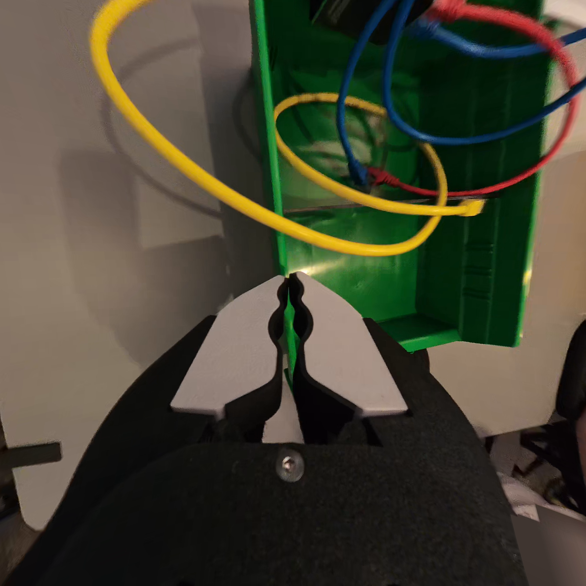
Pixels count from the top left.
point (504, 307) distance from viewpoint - 8.8 inches
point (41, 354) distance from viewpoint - 8.6 inches
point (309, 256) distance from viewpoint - 10.2 inches
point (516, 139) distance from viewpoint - 7.8 inches
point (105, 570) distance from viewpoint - 1.5 inches
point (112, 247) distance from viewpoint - 8.5 inches
